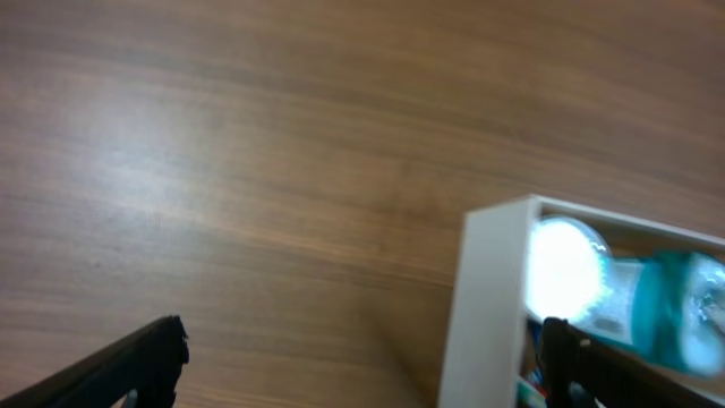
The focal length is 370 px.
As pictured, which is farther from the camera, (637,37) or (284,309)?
(637,37)

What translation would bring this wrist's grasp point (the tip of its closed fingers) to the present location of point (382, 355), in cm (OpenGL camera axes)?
(1.7, -9.5, -21.8)

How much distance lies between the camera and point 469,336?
0.948 feet

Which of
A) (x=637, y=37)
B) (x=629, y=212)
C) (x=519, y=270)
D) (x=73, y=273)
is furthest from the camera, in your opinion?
(x=637, y=37)

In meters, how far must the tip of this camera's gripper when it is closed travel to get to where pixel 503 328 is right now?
0.184

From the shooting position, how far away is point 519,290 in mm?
237

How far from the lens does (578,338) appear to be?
0.079 meters

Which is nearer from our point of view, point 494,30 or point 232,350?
point 232,350

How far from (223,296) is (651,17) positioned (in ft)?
1.749

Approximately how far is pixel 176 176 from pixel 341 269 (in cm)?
15.9

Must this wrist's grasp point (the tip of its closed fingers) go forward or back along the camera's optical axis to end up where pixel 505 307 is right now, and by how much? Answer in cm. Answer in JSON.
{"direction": "forward", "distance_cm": 15.4}

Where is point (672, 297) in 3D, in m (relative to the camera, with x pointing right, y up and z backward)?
(0.192, -0.057, -0.226)

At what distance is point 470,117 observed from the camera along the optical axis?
35.6 cm

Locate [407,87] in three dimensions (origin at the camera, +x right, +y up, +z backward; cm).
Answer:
(4.1, 11.1, -34.9)

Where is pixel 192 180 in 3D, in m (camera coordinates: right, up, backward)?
(-0.144, 0.020, -0.307)

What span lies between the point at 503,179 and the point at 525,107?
0.080 m

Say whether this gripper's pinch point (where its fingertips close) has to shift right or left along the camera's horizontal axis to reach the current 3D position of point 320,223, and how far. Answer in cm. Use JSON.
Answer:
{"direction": "left", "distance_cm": 3.7}

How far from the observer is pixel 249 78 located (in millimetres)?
326

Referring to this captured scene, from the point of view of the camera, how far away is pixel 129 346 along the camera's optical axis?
2.92 inches

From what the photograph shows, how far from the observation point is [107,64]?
308mm

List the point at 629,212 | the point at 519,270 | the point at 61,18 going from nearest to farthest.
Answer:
the point at 519,270 < the point at 61,18 < the point at 629,212

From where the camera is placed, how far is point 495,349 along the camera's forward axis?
0.249 meters

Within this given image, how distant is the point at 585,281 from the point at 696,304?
0.062 m

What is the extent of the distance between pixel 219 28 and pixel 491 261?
1.005 ft

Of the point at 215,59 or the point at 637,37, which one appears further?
the point at 637,37

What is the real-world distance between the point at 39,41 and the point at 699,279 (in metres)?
0.509

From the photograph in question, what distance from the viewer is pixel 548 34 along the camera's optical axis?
0.383 m
